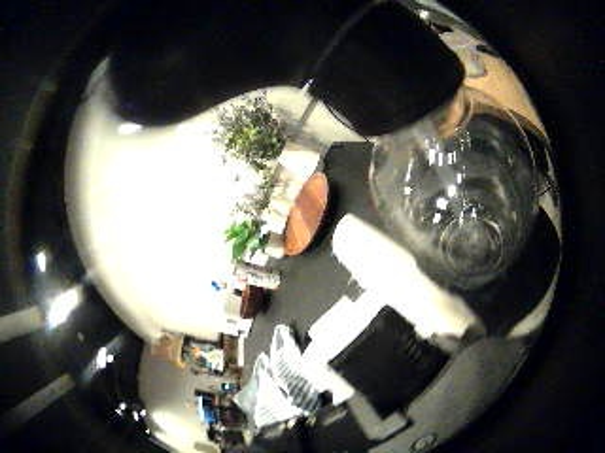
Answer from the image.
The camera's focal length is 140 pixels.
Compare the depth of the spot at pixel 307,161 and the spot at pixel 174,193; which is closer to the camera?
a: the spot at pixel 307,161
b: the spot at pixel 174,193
a
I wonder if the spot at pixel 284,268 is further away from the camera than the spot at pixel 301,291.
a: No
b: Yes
b
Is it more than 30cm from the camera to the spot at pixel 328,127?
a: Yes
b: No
a
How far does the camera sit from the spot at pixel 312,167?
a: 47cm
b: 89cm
a
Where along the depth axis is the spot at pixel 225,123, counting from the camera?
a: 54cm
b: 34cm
b
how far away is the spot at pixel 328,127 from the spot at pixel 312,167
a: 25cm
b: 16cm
a
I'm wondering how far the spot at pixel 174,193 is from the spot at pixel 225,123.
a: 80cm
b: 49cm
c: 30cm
b
